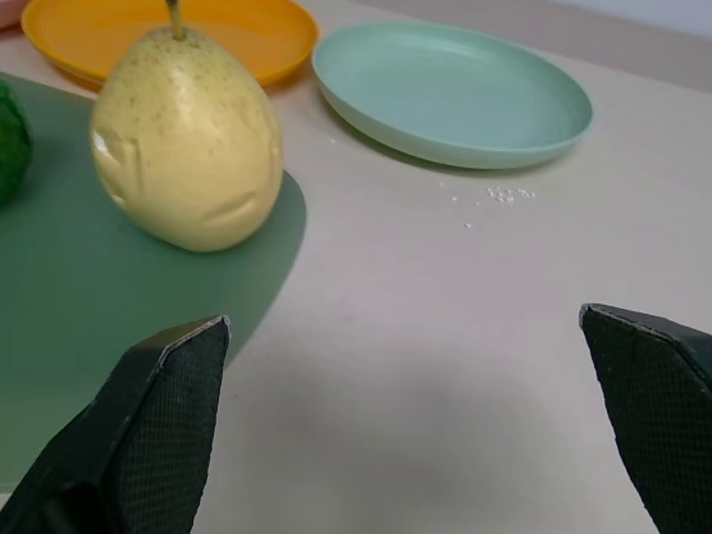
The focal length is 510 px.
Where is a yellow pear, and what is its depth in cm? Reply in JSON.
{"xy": [186, 133], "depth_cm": 17.5}
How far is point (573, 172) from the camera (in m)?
0.323
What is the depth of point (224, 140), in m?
0.180
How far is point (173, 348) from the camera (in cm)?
7.6
